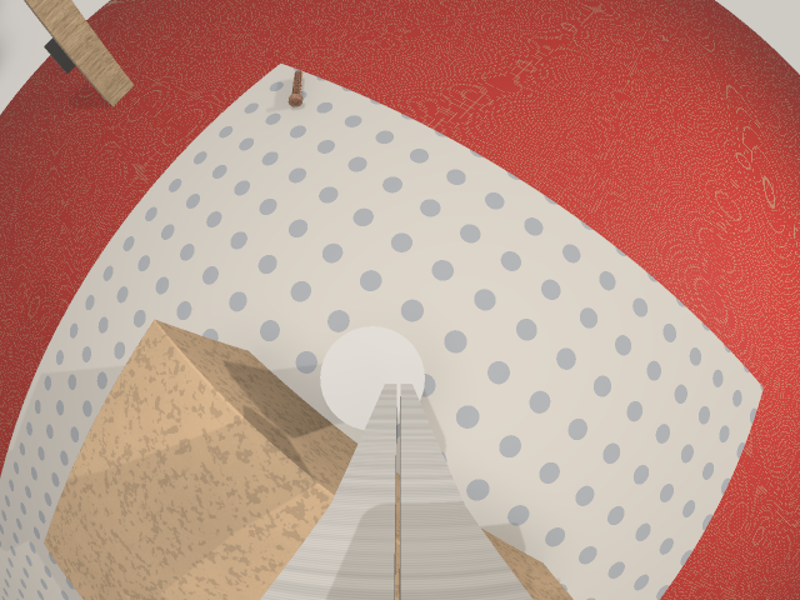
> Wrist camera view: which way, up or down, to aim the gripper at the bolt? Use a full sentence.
To point straight at the bolt, the robot's hand shifts in its camera picture up.
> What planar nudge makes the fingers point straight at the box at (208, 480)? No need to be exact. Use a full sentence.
Centering the claw on the box means moving it 3 in to the left and 1 in down.
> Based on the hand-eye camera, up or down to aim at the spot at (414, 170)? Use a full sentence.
In the camera picture, the vertical way to aim at the spot at (414, 170) is up.
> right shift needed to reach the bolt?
no
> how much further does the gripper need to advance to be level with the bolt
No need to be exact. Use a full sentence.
The gripper's remaining advance to be level with the bolt is 9 in.
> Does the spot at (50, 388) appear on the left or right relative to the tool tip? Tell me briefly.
Measured against the claw, the spot at (50, 388) lies left.
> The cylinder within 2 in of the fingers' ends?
yes
